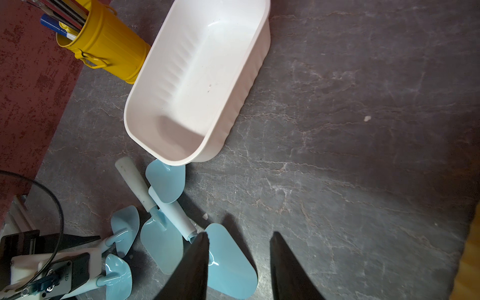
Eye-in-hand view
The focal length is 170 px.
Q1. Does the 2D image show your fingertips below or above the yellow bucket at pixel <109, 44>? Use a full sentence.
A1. The fingertips appear below the yellow bucket at pixel <109, 44> in the 2D image.

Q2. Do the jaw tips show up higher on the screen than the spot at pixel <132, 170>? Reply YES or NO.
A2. NO.

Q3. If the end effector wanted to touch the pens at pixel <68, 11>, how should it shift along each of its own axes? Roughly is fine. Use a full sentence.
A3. Measured from the fingertips in the gripper's own frame, the pens at pixel <68, 11> lies 23 cm left, 14 cm up and 22 cm forward.

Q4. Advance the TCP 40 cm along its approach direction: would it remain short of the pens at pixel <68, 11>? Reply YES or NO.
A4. NO

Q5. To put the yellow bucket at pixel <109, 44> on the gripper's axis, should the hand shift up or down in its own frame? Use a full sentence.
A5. To aim directly at the yellow bucket at pixel <109, 44>, the end effector must shift, in its own frame, up.

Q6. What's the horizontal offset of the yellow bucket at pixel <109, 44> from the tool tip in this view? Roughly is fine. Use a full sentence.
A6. Centering the tool tip on the yellow bucket at pixel <109, 44> calls for a sideways translation of 22 cm left.

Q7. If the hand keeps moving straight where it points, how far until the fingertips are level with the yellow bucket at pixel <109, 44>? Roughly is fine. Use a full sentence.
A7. Along where the gripper points, the separation between its tips and the yellow bucket at pixel <109, 44> is 26 cm.

